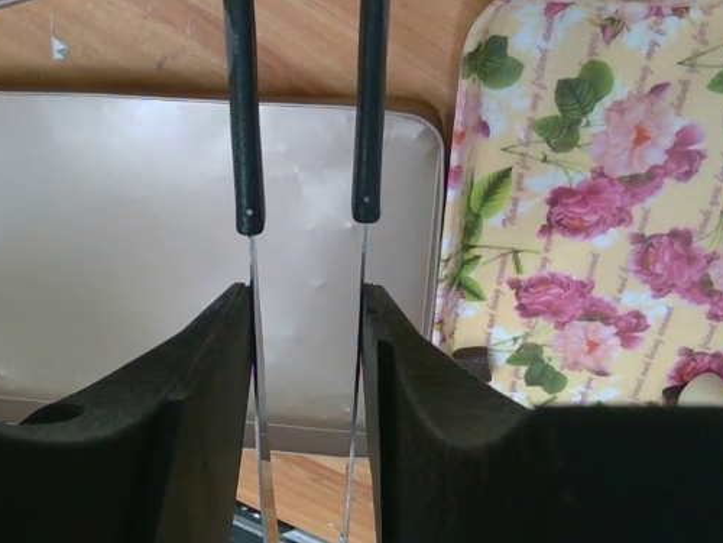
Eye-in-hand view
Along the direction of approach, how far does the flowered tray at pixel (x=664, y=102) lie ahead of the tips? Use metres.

0.096 m

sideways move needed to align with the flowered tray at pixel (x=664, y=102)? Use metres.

right: 0.127 m

